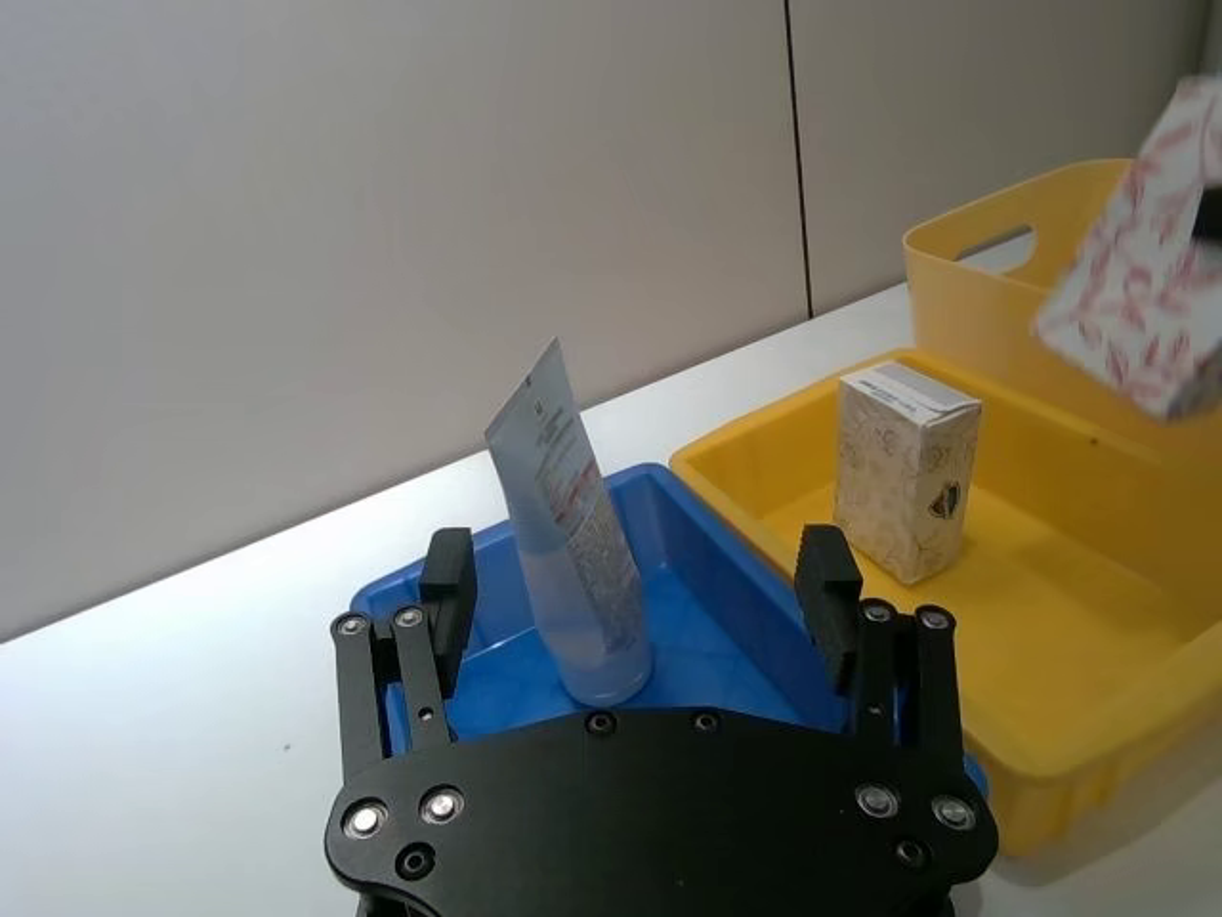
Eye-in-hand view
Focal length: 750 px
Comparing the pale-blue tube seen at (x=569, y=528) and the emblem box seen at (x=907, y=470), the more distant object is the emblem box.
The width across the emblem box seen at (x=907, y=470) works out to 6 centimetres.
